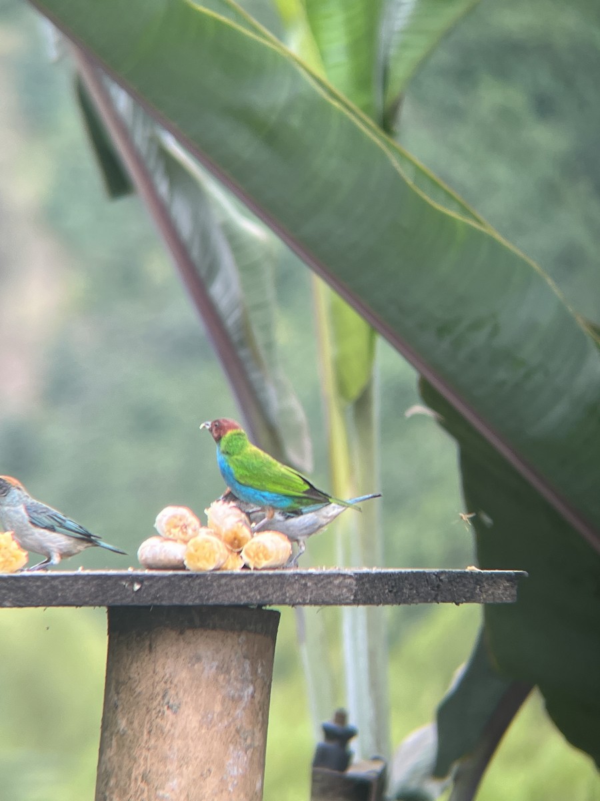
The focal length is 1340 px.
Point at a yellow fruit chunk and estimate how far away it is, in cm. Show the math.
Pixel: (267, 550)
Endpoints: (241, 557), (291, 544)
Apparent size = sqrt((291 - 241)^2 + (557 - 544)^2) = 52 px
Physical size ≈ 3.8 cm
Depth = focal length * physical size / apparent size = 1340 * 3.8 / 52 = 97.9 cm
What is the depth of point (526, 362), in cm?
127.6
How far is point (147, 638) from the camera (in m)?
1.04
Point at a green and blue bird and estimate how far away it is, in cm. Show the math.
Pixel: (263, 473)
Endpoints: (200, 427), (357, 508)
Apparent size = sqrt((357 - 200)^2 + (508 - 427)^2) = 177 px
Physical size ≈ 13.5 cm
Depth = focal length * physical size / apparent size = 1340 * 13.5 / 177 = 102.2 cm
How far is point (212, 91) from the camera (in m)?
1.20
